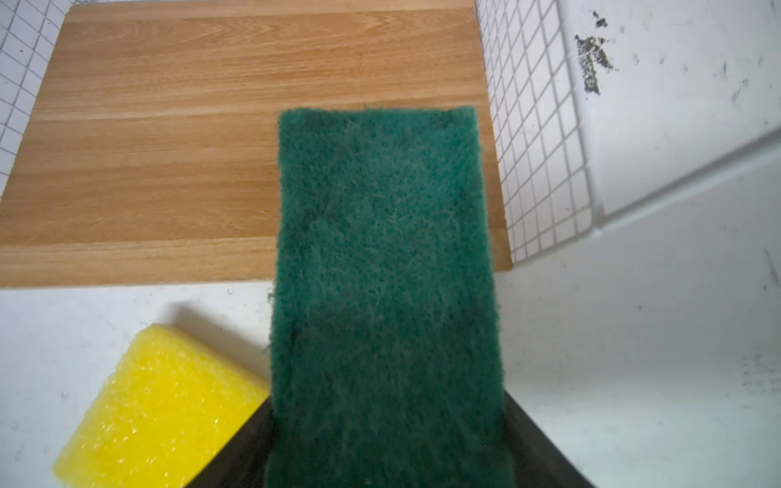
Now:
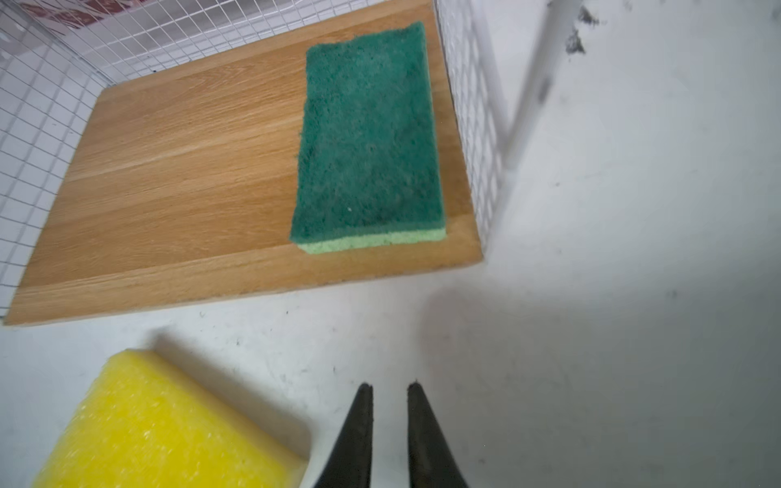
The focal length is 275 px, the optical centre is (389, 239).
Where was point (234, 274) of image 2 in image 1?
[275, 257]
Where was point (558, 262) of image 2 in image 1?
[563, 274]
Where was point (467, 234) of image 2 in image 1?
[500, 245]
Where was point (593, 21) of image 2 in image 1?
[608, 65]
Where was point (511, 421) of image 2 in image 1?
[519, 396]
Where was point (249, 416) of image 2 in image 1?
hidden
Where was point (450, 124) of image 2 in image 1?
[489, 140]
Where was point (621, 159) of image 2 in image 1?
[616, 195]
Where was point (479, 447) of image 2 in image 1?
hidden
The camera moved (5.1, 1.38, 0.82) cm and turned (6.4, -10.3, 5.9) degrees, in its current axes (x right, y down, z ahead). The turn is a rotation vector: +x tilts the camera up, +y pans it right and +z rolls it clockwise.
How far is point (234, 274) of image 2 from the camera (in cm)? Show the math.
In image 1: (275, 257)
Lens distortion: small
With the camera's turn undone = (275, 257) rotated by (-6.4, 10.3, -5.9) degrees = (332, 295)
Disparity in x = 332 - 234 = 98 px
Pixels from centre = 332 - 389 = -57 px
Depth = (focal length * move right - pixels from centre * move ahead) / disparity = (275 * 5.1 - (-57) * 0.82) / 98 = (1402.5 - (-46.74)) / 98 = 1449.24 / 98 = 14.8 cm
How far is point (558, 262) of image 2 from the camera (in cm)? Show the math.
In image 1: (563, 274)
Lens distortion: small
With the camera's turn undone = (563, 274) rotated by (-6.4, 10.3, -5.9) degrees = (652, 289)
Disparity in x = 652 - 558 = 94 px
Pixels from centre = 652 - 389 = 263 px
Depth = (focal length * move right - pixels from centre * move ahead) / disparity = (275 * 5.1 - 263 * 0.82) / 94 = (1402.5 - 215.66) / 94 = 1186.84 / 94 = 12.6 cm
